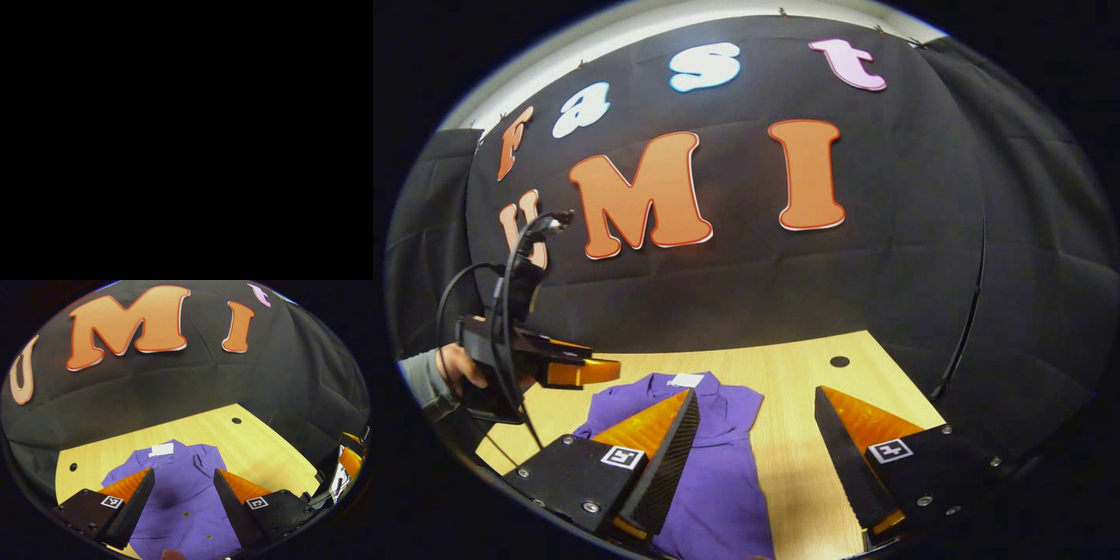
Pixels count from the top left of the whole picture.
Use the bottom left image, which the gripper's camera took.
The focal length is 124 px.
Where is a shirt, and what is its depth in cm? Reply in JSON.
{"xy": [185, 490], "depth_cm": 34.9}
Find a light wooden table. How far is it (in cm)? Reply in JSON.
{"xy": [270, 451], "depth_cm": 46.4}
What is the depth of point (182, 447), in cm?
50.0
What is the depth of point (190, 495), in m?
0.330
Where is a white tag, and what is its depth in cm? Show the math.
Pixel: (162, 449)
Endpoints: (151, 451), (173, 447)
Apparent span = sqrt((173 - 151)**2 + (451 - 447)**2) = 22 px
Real span ~ 9.4 cm
Depth = focal length * real span / apparent span = 124 * 9.4 / 22 = 53.0 cm
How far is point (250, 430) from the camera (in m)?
0.582
